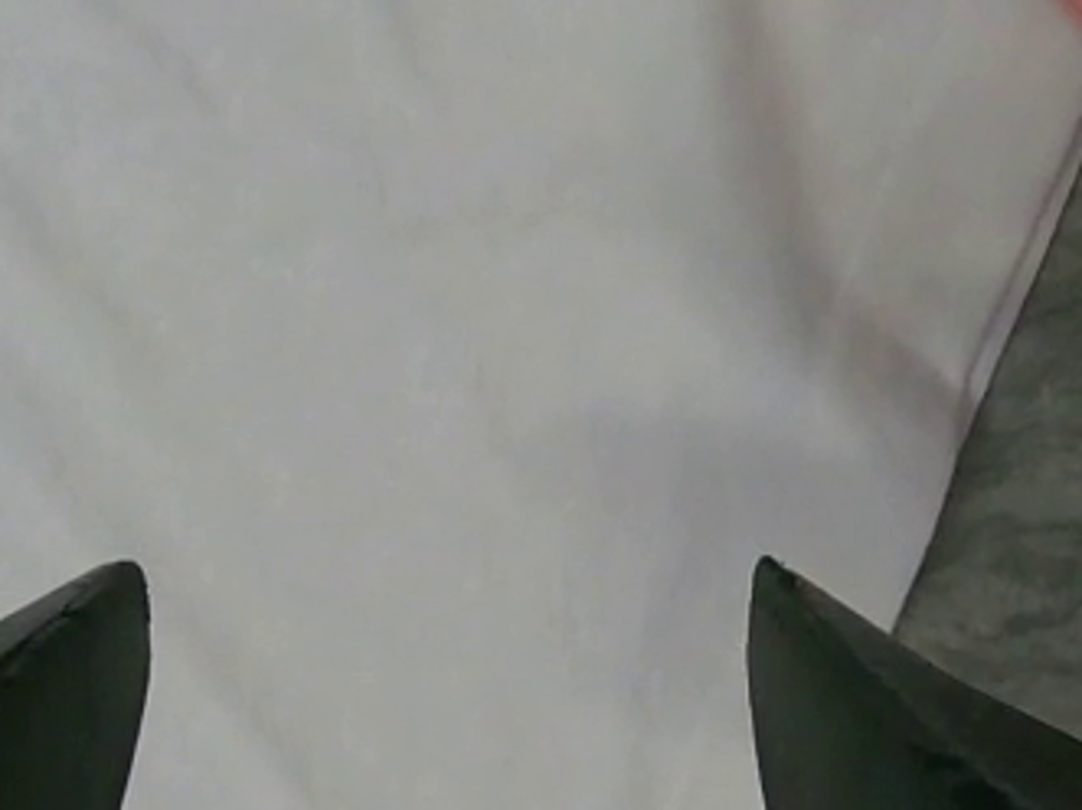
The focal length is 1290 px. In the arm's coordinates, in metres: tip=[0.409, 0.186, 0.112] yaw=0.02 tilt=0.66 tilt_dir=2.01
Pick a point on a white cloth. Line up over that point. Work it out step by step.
White cloth: pixel (406, 151)
Spot straight below the gripper: (620, 398)
Offset right in the picture ≈ -0.040 m
Offset up in the picture ≈ 0.044 m
Picture right, in the arm's axes = (cos(yaw), sin(yaw)) = (cos(0.02), sin(0.02)) = (1.000, 0.020)
Picture up, in the arm's axes = (-sin(yaw), cos(yaw)) = (-0.020, 1.000)
Move = offset right · picture right + offset up · picture up = -0.040 · (1.000, 0.020) + 0.044 · (-0.020, 1.000) = (-0.041, 0.043) m
New position = tip + move = (0.409, 0.186) + (-0.041, 0.043) = (0.368, 0.229) m
Distance to move = √((-0.041)² + 0.043²) = 0.059 m
Lined up to begin with (within 0.02 m)? 0.059 ≥ 0.02, so no
